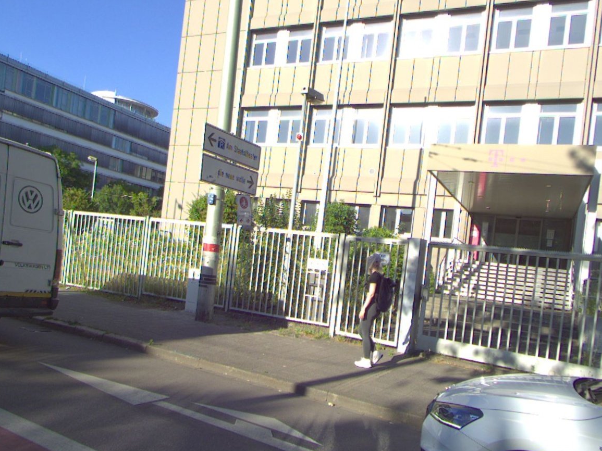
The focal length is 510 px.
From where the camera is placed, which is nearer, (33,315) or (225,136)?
(33,315)

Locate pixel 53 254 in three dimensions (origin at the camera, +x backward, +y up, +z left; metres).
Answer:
(-6.90, -0.38, 3.36)

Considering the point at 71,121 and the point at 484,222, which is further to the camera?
the point at 71,121

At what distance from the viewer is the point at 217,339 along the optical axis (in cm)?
853

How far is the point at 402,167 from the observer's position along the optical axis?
27475mm

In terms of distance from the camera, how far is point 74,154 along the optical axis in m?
65.6

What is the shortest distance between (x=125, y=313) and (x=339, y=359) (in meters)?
4.77

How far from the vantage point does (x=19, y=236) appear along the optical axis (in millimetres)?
6468

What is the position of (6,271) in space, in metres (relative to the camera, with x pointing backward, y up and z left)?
(-6.32, -0.56, 3.67)

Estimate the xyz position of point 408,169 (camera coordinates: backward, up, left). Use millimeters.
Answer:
(-27301, 2780, -5634)

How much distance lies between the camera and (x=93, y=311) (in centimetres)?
1010

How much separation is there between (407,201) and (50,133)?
2355 inches

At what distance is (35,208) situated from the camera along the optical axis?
6629mm

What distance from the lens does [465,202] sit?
22.6 metres

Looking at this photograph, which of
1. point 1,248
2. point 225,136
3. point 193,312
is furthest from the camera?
point 193,312

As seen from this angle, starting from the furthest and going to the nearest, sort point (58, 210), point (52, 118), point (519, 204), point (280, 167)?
point (52, 118), point (280, 167), point (519, 204), point (58, 210)

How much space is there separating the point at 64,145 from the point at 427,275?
240 feet

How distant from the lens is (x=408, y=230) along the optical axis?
3128cm

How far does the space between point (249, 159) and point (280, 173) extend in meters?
19.8

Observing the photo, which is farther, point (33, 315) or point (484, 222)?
point (484, 222)

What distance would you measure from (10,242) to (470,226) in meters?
22.7

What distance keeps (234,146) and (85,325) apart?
4.32 meters

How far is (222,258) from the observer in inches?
444
